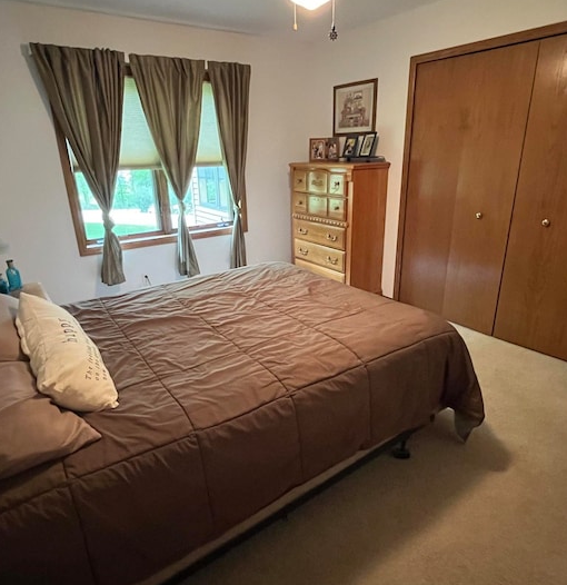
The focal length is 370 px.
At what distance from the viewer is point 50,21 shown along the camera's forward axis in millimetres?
2586

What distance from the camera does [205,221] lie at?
150 inches

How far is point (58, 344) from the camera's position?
128cm

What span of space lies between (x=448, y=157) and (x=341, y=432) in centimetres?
249

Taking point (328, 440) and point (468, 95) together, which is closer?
point (328, 440)

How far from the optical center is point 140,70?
297 cm

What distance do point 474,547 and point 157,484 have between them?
1260 millimetres

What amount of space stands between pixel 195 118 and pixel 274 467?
120 inches

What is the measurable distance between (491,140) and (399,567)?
2.71 m

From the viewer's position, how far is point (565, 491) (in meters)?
1.77

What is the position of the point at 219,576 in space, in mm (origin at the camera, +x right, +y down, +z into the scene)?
(-240, 1050, 1398)

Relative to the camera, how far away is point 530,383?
254 centimetres

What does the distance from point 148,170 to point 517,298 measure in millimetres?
3219

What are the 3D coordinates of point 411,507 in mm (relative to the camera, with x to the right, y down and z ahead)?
(550, 928, 1682)

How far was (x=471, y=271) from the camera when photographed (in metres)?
3.11

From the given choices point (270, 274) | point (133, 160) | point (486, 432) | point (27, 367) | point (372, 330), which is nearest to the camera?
point (27, 367)

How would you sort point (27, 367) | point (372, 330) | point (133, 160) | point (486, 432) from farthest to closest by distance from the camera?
point (133, 160), point (486, 432), point (372, 330), point (27, 367)

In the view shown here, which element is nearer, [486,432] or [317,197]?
[486,432]

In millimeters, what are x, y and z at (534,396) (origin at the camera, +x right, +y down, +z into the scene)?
(1524, 632, 2411)

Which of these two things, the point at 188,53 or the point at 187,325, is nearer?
the point at 187,325

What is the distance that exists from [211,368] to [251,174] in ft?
9.35

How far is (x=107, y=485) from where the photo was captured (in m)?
1.01

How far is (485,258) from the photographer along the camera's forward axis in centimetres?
300
